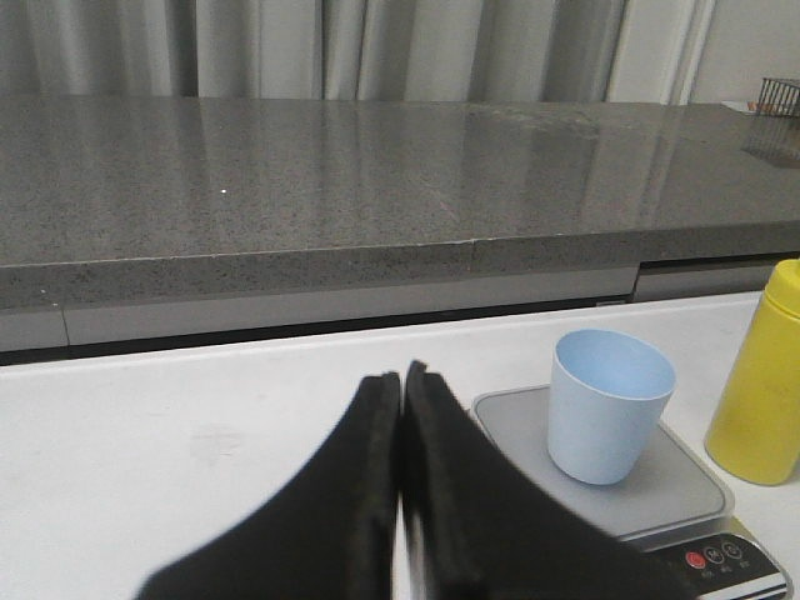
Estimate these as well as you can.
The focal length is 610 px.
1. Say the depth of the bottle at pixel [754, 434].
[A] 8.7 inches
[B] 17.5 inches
[B] 17.5 inches
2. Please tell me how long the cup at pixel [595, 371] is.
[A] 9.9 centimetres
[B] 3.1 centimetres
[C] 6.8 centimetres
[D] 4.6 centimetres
[A] 9.9 centimetres
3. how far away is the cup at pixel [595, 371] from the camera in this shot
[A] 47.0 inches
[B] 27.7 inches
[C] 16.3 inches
[C] 16.3 inches
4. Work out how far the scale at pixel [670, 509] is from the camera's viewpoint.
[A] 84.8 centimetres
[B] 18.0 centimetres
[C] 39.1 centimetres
[C] 39.1 centimetres
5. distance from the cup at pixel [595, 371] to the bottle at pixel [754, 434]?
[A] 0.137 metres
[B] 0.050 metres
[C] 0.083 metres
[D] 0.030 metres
[A] 0.137 metres
